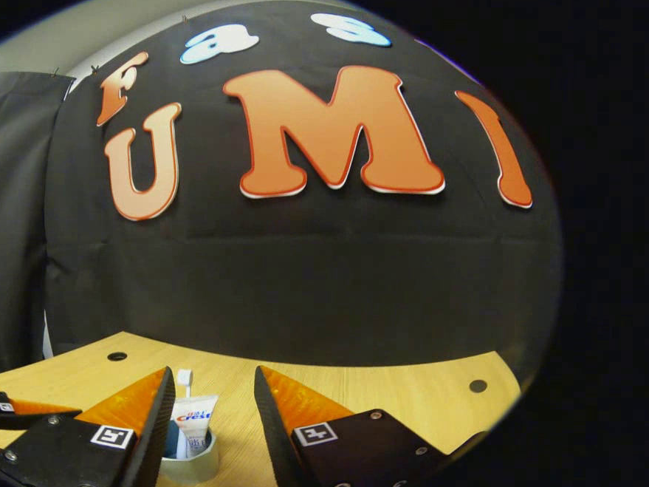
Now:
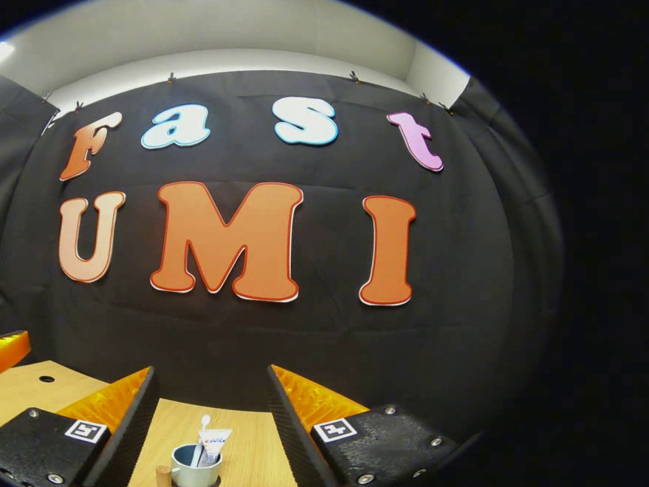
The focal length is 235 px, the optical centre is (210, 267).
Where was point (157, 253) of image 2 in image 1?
[243, 151]
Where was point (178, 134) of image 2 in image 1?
[221, 46]
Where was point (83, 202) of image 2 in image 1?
[130, 132]
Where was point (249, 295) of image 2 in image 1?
[387, 187]
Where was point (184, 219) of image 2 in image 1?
[269, 106]
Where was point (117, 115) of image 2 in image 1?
[143, 54]
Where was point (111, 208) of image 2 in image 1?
[166, 122]
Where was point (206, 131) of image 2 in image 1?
[254, 37]
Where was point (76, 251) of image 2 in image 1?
[132, 185]
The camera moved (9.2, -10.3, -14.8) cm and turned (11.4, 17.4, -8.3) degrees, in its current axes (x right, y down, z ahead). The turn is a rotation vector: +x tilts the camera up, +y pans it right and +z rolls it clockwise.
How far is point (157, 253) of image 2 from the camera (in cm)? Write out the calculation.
In image 1: (243, 151)
Lens distortion: too large to triangulate
Depth ≈ 53.7 cm
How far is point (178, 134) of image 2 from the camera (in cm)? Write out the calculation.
In image 1: (221, 46)
Lens distortion: too large to triangulate
Depth ≈ 56.8 cm
